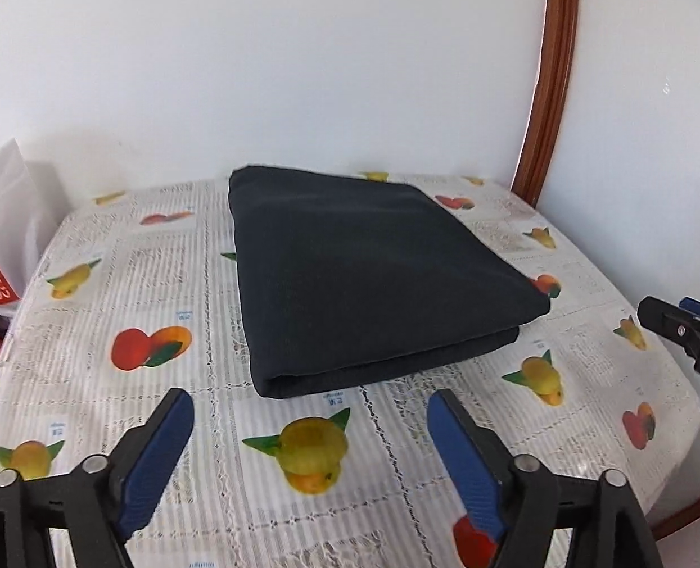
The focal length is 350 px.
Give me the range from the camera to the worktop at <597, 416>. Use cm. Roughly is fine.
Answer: 29
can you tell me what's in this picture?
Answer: a folded black cloth item sits on a table with a fruit-patterned cover, with white walls behind it and gripper fingers reaching in from the bottom.
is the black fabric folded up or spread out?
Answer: it's folded up into a flat, neat stack.
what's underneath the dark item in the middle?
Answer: it's lying on a whitish tablecloth printed with fruit.
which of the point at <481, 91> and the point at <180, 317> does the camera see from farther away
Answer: point at <481, 91>
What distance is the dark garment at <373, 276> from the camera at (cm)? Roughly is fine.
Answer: 31
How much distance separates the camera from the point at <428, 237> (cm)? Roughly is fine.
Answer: 37
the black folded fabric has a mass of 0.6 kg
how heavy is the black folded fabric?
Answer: 0.6 kg
